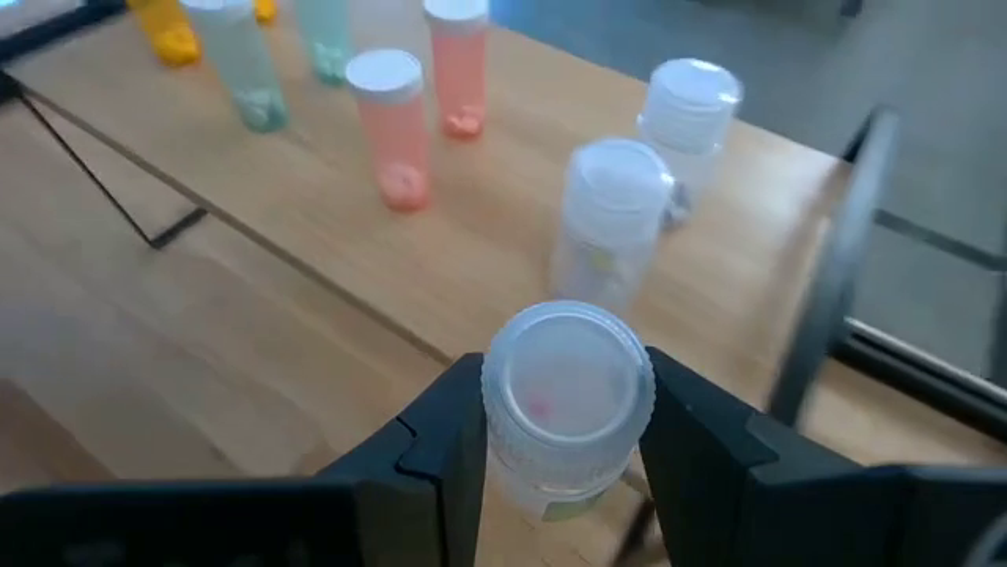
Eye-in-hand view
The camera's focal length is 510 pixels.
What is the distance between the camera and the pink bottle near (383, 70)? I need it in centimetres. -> Roughly 17.9 centimetres.
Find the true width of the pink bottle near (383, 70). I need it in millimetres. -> The pink bottle near (383, 70): about 24 millimetres.
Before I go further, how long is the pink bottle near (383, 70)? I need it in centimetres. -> Roughly 6.3 centimetres at its longest.
